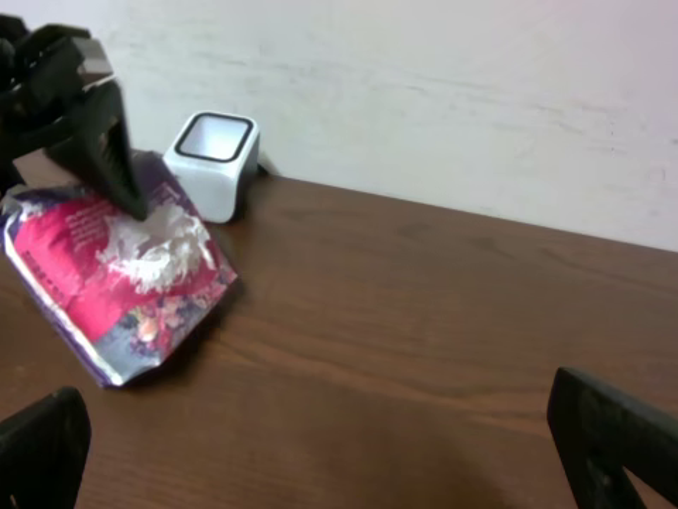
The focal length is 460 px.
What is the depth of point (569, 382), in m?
0.09
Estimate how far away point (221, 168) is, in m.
0.47
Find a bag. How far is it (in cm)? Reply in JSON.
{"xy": [120, 289], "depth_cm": 27.4}
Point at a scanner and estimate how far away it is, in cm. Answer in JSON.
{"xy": [213, 159], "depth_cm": 47.6}
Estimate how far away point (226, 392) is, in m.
0.30
